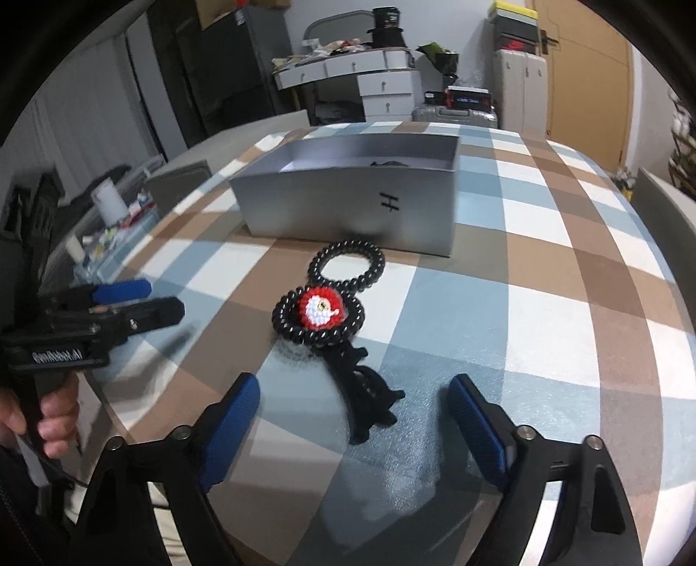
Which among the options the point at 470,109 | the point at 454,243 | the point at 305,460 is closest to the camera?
the point at 305,460

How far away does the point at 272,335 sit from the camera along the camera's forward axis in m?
0.158

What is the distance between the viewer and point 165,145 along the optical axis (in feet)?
6.832

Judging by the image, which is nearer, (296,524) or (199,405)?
(296,524)

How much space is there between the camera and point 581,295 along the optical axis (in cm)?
13.6

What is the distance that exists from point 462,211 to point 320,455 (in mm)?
214

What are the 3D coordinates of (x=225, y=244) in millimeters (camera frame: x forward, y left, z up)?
(243, 130, 58)

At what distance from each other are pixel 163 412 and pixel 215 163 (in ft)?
1.587

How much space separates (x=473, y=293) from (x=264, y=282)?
146mm

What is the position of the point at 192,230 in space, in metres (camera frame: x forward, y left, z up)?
(0.290, 0.210, 0.093)

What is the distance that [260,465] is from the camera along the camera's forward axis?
0.106m

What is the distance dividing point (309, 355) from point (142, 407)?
0.130 m

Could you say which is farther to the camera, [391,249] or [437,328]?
[391,249]

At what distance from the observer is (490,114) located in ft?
3.271

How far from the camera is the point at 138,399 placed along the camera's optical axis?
136mm

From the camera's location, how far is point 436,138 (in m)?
0.194

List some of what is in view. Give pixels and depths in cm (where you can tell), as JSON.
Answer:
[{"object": "black spiral hair tie", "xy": [348, 245]}, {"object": "silver open box", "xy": [348, 205], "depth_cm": 17.5}]

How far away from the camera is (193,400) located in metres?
0.133
